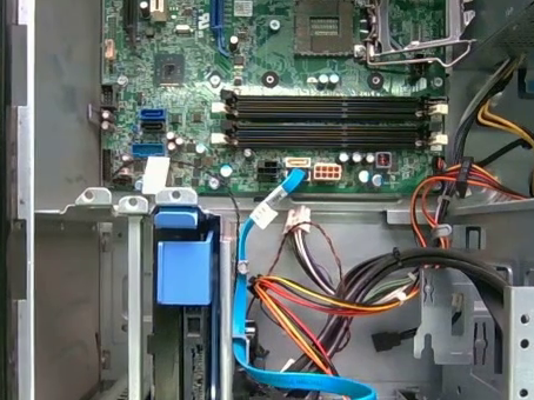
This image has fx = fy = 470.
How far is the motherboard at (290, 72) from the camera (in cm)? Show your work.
Real span ≈ 24.2 cm
Opposite edges: (102, 72), (445, 72)
Span in the image = 445 - 102 = 343 px
Depth = focal length * real span / span in the image = 470 * 24.2 / 343 = 33.2 cm
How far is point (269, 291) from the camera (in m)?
0.32
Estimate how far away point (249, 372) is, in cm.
23.9
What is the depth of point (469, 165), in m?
0.29
